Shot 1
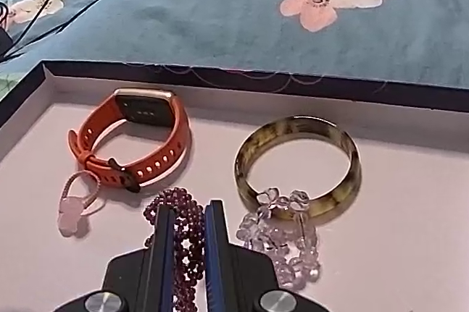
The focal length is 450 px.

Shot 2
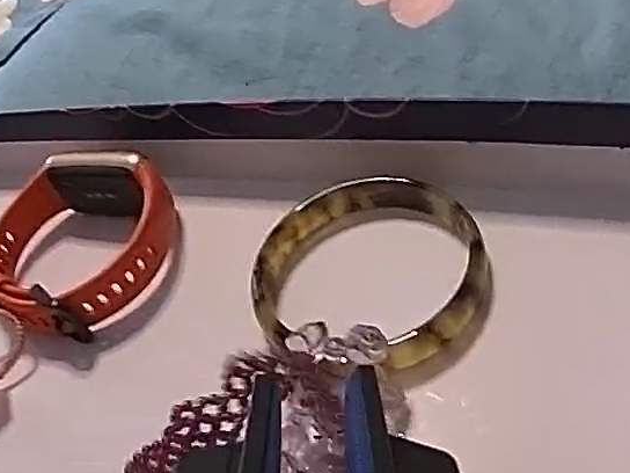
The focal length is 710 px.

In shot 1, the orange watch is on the left.
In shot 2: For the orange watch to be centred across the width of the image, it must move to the right.
